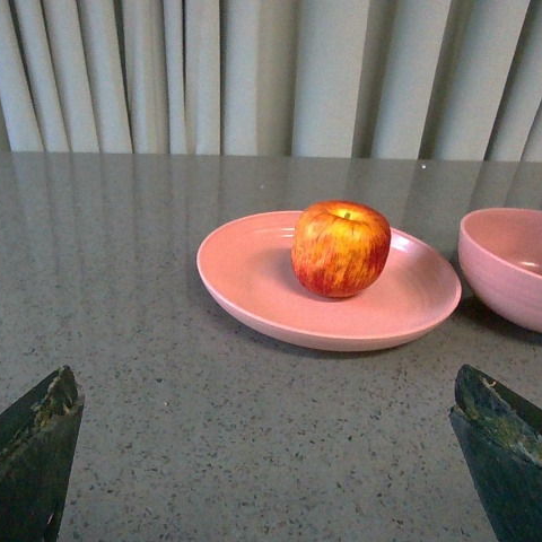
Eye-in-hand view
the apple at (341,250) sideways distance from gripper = Right by 7.4 centimetres
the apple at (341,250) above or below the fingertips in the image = Above
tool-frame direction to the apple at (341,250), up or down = Down
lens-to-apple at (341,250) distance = 29.9 centimetres
